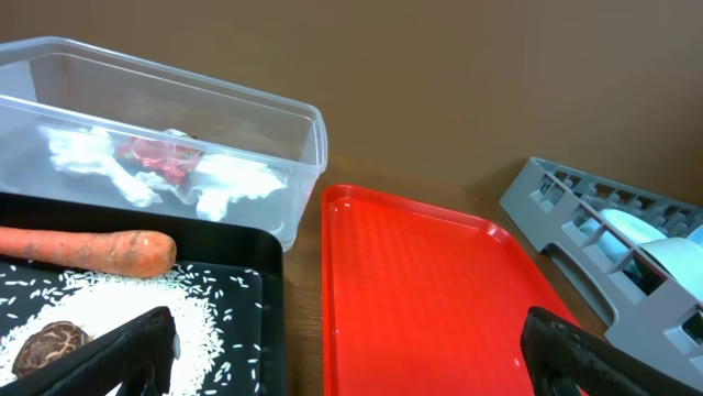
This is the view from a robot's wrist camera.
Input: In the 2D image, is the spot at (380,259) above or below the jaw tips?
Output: above
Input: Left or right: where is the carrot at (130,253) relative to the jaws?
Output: left
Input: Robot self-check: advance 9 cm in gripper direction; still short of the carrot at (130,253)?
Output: yes
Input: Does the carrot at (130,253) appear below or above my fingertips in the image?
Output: above
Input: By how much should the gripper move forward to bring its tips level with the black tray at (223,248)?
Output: 19.8 cm
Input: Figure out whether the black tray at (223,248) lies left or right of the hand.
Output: left
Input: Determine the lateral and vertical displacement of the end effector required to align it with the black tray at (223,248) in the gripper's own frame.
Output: left by 11.6 cm, down by 10.9 cm
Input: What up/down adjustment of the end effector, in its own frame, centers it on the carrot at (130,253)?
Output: down by 8.2 cm
